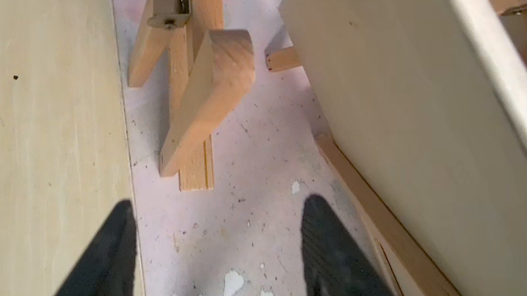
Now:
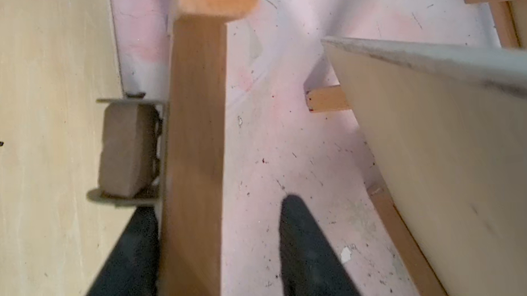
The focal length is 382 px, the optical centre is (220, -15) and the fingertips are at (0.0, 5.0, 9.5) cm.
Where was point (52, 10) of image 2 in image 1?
out of view
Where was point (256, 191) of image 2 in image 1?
[224, 131]
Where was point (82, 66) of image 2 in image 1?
[84, 21]
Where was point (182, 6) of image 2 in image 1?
out of view
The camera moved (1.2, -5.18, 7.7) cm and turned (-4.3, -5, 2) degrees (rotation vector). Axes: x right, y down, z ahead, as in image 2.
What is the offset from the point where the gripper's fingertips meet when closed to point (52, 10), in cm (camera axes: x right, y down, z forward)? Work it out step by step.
Same point in image 1: out of view, so can't triangulate
Depth ≈ 31.0 cm
Right of the camera = (x - centre x) · depth / focal length = (52 - 220) · 31.0 / 382 = -13.6 cm
Down from the camera = (y - centre y) · depth / focal length = (10 - (-15)) · 31.0 / 382 = 2.0 cm
From the fingertips = (right, down, depth) - fingertips = (-13.6, 2.0, 31.0) - (0.0, 5.0, 9.5) = (-13.6, -3.0, 21.5) cm
Between the fingers? no
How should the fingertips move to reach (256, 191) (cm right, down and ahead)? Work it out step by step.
Same point in image 1: (224, 131)
Lens distortion: small
With the camera's turn undone = (224, 131) rotated by (4.3, 5, -2) degrees = (261, 99)
Parallax in y = 99 - 191 = -92 px
Pixels from centre = 99 - (-15) = 114 px
Depth = (focal length · move down - pixels from centre · move ahead) / parallax = (382 · (-5.18) - 114 · 7.7) / (-92) = (-1978.76 - 877.8) / (-92) = -2856.56 / (-92) = 31.0 cm
Right of the camera ≈ 3.0 cm
Down from the camera ≈ 15.5 cm
From the fingertips = (right, down, depth) - fingertips = (3.0, 15.5, 31.0) - (0.0, 5.0, 9.5) = (3.0, 10.5, 21.5) cm
Between the fingers? no
